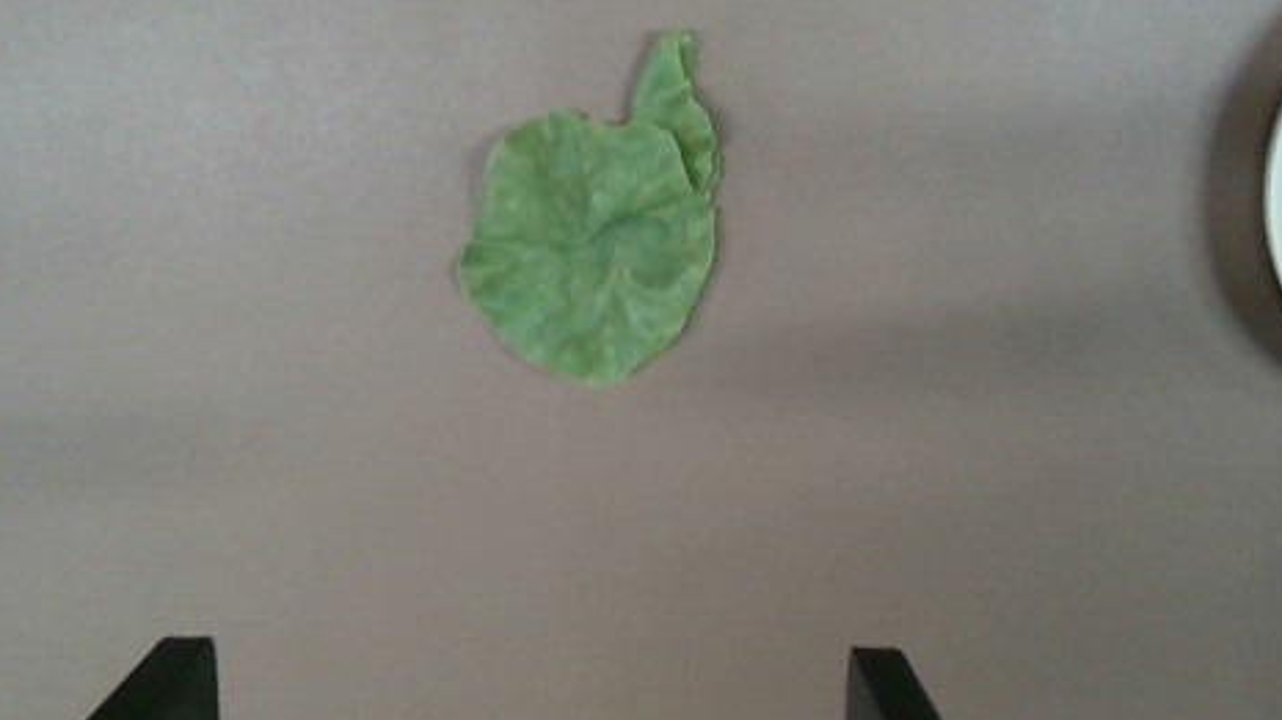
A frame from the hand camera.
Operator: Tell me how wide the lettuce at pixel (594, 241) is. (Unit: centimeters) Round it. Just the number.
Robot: 12
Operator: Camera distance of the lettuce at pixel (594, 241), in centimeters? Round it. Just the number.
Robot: 45
